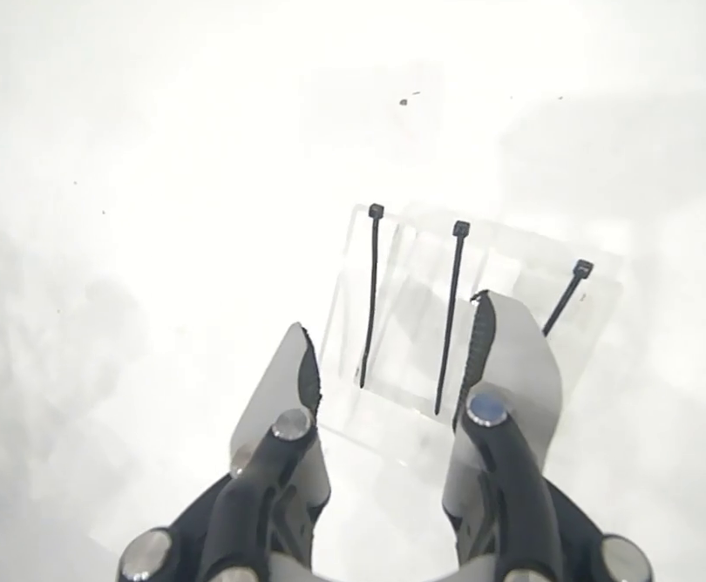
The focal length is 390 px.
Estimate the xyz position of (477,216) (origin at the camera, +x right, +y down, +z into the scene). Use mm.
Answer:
(53, -31, 158)

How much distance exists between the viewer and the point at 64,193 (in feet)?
0.91

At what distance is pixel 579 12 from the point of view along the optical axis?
0.13 metres

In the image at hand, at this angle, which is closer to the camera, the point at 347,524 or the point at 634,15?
the point at 634,15

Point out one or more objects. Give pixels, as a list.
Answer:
- clear stand (509, 254)

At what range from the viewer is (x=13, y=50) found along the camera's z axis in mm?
269

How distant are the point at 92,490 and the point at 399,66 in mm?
380

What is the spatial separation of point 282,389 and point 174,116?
0.18 m

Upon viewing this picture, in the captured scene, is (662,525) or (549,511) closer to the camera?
(549,511)

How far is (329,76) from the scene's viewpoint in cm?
18.0

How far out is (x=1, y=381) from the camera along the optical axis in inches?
14.41

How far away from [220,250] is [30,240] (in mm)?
159

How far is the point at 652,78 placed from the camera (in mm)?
121

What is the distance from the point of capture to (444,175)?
16.2 centimetres

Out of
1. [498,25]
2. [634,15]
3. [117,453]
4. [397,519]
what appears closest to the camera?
[634,15]

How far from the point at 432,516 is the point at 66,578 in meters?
2.41

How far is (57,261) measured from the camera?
0.974ft

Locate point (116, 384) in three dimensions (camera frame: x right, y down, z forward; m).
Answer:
(-0.163, 0.068, 0.302)
